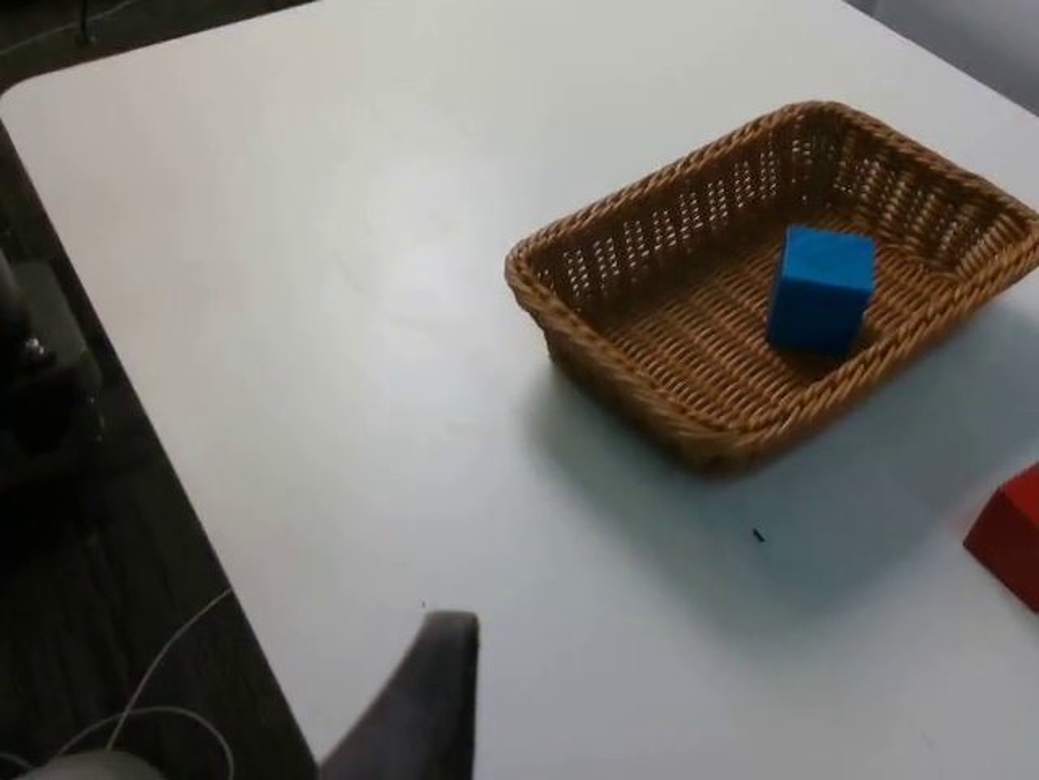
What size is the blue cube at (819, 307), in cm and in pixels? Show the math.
Physical size ≈ 6.9 cm
Opposite edges: (813, 349), (831, 232)
Apparent size = sqrt((831 - 813)^2 + (349 - 232)^2) = 118 px
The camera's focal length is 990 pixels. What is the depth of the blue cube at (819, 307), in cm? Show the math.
Depth = focal length * physical size / apparent size = 990 * 6.9 / 118 = 57.9 cm
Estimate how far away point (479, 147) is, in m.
0.750
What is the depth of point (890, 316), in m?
0.622
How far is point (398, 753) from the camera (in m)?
0.083
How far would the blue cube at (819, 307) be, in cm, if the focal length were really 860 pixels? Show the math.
Depth = focal length * physical size / apparent size = 860 * 6.9 / 118 = 50.3 cm
